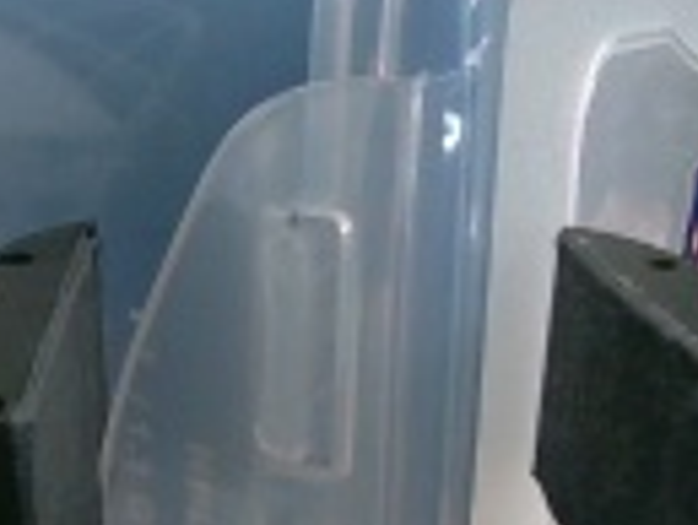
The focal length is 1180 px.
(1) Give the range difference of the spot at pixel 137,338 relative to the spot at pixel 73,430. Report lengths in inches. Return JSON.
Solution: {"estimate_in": 2.0}
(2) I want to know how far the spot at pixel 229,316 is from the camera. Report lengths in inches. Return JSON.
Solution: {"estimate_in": 5.4}
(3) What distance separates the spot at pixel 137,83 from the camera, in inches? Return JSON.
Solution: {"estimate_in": 5.6}
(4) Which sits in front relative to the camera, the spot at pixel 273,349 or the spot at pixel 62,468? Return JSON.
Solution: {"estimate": "spot at pixel 62,468"}
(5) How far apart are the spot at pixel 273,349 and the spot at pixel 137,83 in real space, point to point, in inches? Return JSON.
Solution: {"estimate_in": 1.4}
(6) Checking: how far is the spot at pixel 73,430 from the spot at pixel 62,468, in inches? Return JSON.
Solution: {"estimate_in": 0.3}
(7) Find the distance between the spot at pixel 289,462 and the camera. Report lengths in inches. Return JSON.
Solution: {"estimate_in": 5.3}
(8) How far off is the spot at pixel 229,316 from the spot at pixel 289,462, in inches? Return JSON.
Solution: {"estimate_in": 0.7}
